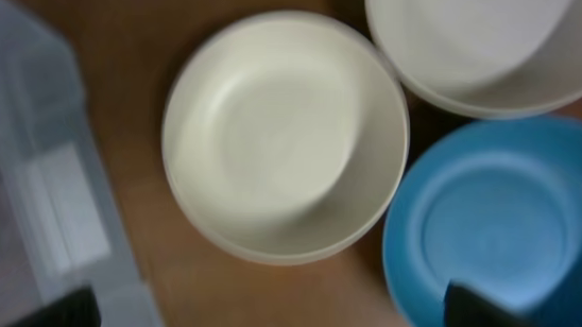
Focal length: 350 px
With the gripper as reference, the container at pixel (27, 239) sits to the left.
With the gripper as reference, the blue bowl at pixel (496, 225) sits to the right.
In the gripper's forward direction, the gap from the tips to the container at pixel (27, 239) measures 0.24 metres.
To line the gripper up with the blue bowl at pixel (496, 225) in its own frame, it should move 0.20 metres right and 0.09 metres down.
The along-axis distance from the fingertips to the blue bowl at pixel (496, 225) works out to 0.19 metres.
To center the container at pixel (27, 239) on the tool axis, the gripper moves 0.26 metres left and 0.14 metres down.
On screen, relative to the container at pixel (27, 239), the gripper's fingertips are lower.
